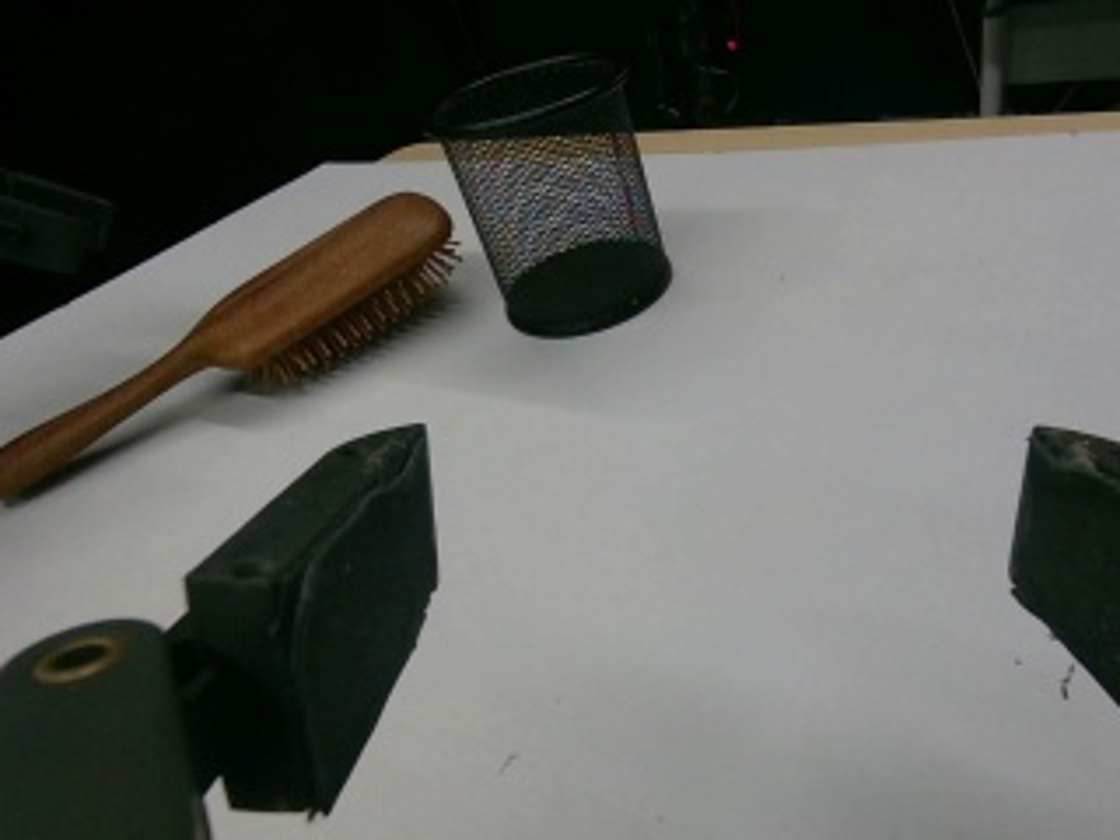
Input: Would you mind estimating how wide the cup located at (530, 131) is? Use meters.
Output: 0.072 m
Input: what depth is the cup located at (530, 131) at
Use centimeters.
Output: 28.6 cm
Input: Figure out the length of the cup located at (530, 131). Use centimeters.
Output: 12.5 cm
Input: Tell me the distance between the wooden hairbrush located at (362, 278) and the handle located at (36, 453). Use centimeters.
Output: 15.9 cm
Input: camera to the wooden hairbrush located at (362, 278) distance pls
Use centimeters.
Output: 35.2 cm
